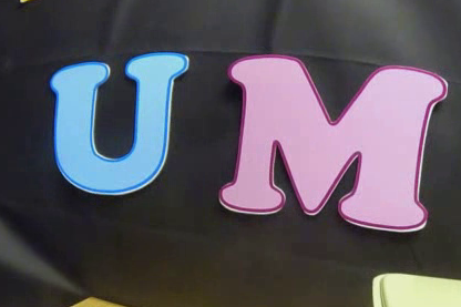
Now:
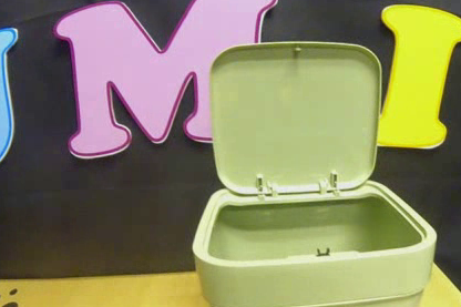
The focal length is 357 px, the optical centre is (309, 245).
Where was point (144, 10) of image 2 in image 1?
[320, 75]
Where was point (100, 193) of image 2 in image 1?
[234, 248]
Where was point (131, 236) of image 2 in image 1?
[252, 295]
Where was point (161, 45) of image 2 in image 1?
[333, 117]
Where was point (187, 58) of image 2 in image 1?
[356, 136]
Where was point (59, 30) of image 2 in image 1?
[233, 73]
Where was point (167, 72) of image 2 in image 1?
[335, 146]
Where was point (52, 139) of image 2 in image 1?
[199, 179]
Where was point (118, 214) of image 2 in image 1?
[247, 271]
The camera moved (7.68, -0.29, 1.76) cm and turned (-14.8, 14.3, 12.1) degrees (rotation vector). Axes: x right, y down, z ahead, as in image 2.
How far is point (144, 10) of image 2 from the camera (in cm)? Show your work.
Match in image 1: (320, 75)
Lens distortion: too large to triangulate
Estimated depth ≈ 38.4 cm
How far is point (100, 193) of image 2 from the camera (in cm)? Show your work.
Match in image 1: (234, 248)
Lens distortion: too large to triangulate
Estimated depth ≈ 56.7 cm
